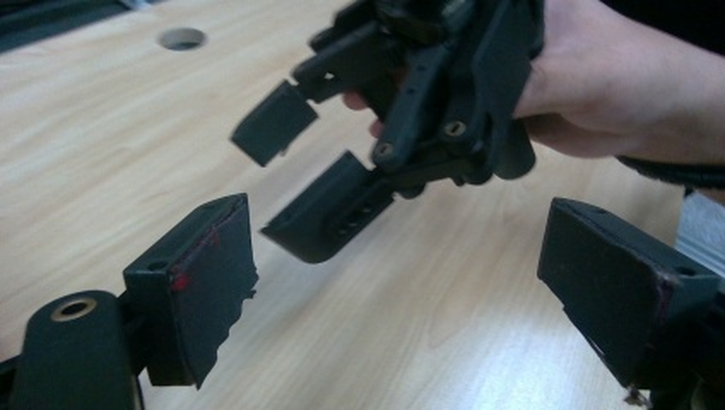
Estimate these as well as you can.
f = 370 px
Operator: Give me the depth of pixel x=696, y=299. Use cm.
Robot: 6.4 centimeters
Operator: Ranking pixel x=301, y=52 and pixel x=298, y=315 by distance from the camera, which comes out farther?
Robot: pixel x=301, y=52
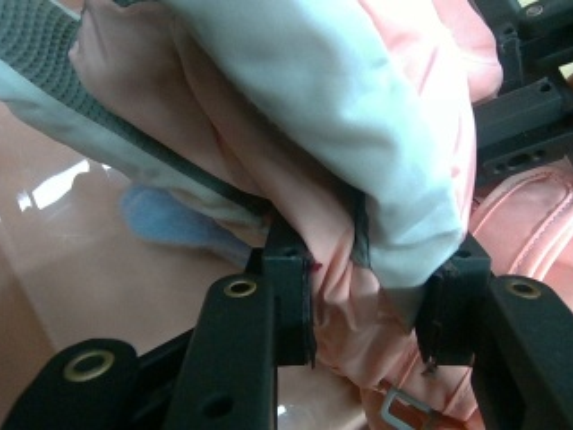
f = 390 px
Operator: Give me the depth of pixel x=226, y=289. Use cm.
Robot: 7.3 centimeters
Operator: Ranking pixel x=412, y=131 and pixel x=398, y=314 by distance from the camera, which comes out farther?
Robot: pixel x=398, y=314
